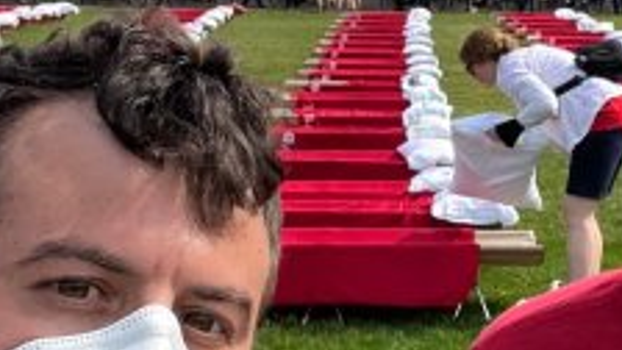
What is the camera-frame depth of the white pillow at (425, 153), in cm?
1102.3
